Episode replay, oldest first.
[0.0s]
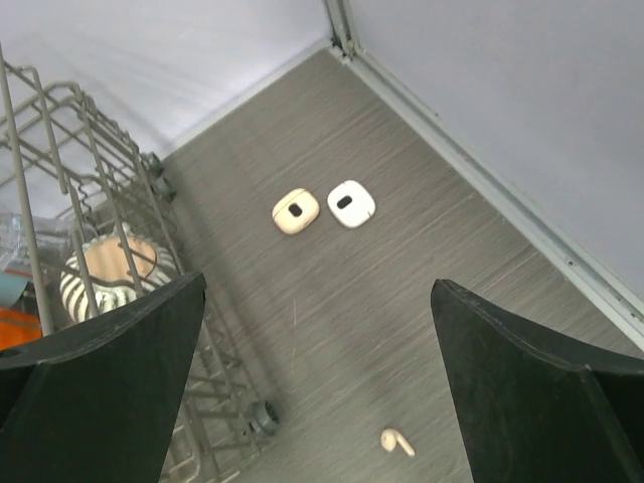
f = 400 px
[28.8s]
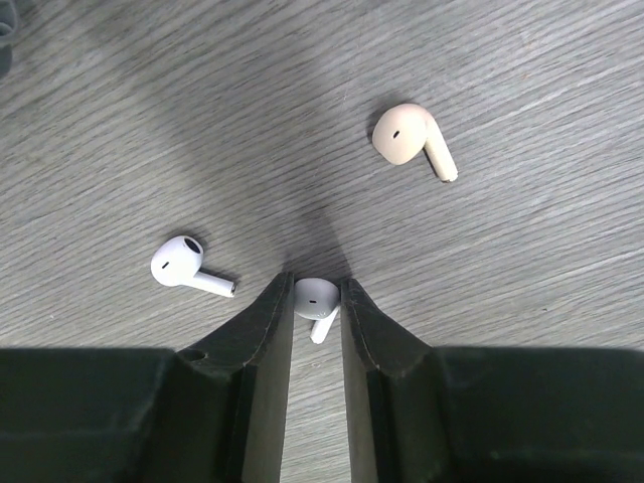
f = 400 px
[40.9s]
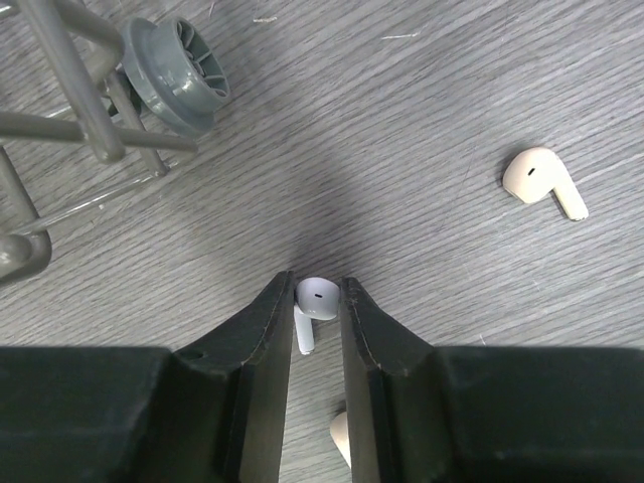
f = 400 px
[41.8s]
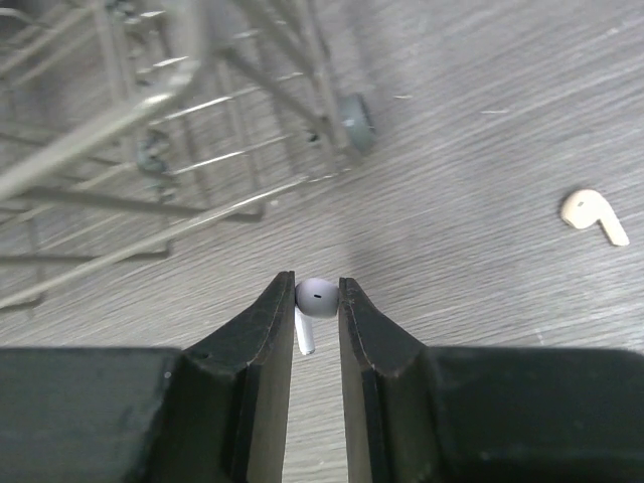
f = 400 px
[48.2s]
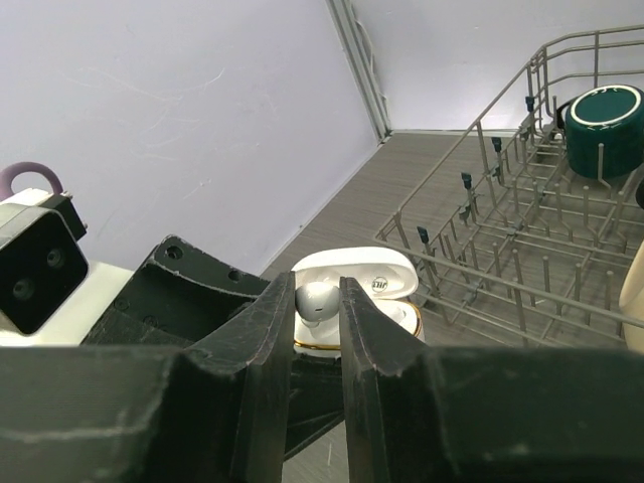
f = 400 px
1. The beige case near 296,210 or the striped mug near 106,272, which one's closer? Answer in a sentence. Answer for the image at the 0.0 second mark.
Between the striped mug near 106,272 and the beige case near 296,210, the one more in the foreground is the striped mug.
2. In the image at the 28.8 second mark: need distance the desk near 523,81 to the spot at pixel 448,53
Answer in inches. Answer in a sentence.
The straight-line distance between the desk near 523,81 and the spot at pixel 448,53 is 1.0 inches.
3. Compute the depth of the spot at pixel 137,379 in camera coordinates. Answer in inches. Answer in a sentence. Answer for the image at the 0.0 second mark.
Measured from the camera, the spot at pixel 137,379 is 3.9 inches away.
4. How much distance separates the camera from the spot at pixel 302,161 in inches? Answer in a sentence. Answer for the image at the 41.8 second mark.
The distance from the camera to the spot at pixel 302,161 comes out to 9.2 inches.
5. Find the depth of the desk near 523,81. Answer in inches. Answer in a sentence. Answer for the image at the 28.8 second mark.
The z-distance from the camera to the desk near 523,81 is 4.6 inches.
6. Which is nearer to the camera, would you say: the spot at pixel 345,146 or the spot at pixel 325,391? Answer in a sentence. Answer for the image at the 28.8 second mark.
In the comparison between the spot at pixel 345,146 and the spot at pixel 325,391, the closer to the camera is the spot at pixel 345,146.
